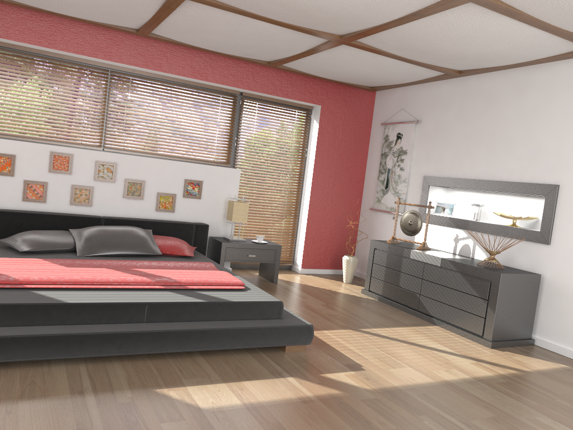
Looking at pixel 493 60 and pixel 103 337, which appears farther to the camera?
pixel 493 60

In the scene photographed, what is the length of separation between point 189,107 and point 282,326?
3.16 metres

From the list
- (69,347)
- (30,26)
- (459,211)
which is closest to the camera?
(69,347)

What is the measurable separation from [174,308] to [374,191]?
3.87 m

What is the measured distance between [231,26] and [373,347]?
2791mm

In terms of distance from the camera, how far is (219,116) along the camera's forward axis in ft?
18.7

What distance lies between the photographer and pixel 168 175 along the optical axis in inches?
206

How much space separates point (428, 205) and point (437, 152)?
72 cm

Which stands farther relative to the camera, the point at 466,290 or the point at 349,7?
the point at 466,290

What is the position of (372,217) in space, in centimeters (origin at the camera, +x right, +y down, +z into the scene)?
(110, 3, 633)

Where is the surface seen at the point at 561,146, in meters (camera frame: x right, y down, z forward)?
(2.31, -0.57, 4.17)

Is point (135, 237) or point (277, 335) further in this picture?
point (135, 237)

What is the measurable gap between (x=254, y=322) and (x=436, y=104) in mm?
3489

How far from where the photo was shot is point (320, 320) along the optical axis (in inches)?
165

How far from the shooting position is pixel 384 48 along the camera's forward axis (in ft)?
14.1

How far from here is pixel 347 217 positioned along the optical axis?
255 inches

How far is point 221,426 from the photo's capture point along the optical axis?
2232mm

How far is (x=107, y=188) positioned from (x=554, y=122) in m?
4.18

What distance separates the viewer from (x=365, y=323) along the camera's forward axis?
4.24m

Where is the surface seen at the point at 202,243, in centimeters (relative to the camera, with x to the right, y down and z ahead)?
(-89, 30, 530)

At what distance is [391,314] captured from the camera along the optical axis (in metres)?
4.67

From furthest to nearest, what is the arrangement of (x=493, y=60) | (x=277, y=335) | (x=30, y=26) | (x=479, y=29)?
(x=30, y=26) > (x=493, y=60) > (x=479, y=29) > (x=277, y=335)

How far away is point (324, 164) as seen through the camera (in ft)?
20.4
